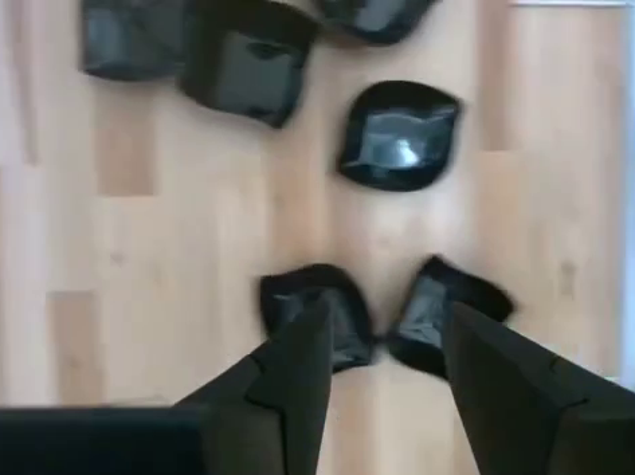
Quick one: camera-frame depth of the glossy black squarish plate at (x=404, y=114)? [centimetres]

Approx. 34.2 centimetres.

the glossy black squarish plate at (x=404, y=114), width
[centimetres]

Approx. 8.7 centimetres.

